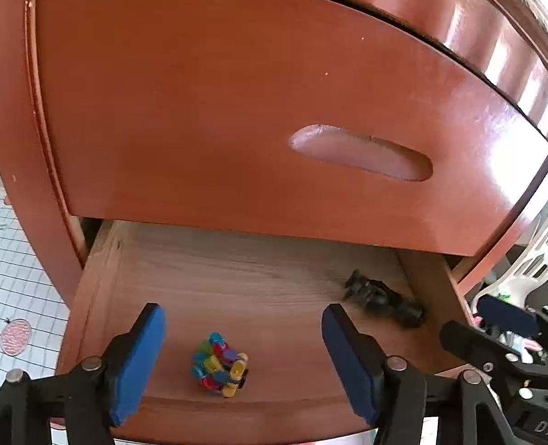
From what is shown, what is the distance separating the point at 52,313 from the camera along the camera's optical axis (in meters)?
0.333

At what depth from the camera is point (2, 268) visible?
1.126 feet

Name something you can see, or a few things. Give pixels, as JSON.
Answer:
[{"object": "block toy", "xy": [220, 363]}]

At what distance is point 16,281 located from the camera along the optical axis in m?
0.341

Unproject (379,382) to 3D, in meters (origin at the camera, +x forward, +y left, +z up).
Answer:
(0.069, -0.032, -0.046)

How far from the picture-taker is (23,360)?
25.9 centimetres

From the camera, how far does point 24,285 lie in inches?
13.54

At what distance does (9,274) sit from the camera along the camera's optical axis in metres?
0.343

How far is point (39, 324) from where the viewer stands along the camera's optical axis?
31.2cm

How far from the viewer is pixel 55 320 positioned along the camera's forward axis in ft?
1.075

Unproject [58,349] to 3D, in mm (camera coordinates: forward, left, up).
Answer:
(298, 317, -192)
